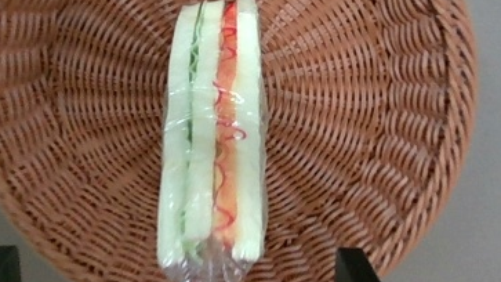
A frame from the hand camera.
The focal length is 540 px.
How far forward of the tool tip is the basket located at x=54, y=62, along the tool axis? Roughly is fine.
196 millimeters.
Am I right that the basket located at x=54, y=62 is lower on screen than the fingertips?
No.
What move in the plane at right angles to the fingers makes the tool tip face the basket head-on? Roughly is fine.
Left: 97 millimeters / up: 34 millimeters.
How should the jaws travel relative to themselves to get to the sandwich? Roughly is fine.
Right: 9 millimeters / up: 7 millimeters / forward: 111 millimeters.
